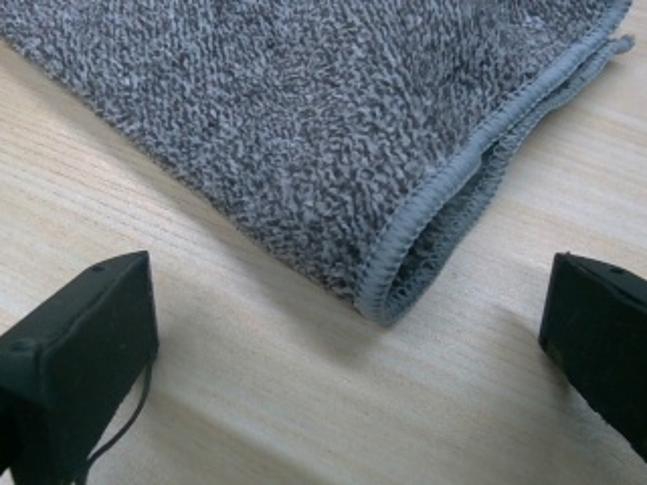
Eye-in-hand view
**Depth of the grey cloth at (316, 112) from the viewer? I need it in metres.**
It's 0.105 metres away.

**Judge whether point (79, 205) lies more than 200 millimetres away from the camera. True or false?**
False

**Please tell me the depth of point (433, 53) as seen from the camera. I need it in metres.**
The camera is 0.109 metres from point (433, 53).

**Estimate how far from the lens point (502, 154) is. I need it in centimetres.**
Estimated at 11.0 centimetres.

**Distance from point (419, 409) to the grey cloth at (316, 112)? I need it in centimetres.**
It comes to 7.1 centimetres.

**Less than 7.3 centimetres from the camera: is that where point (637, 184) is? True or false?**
False

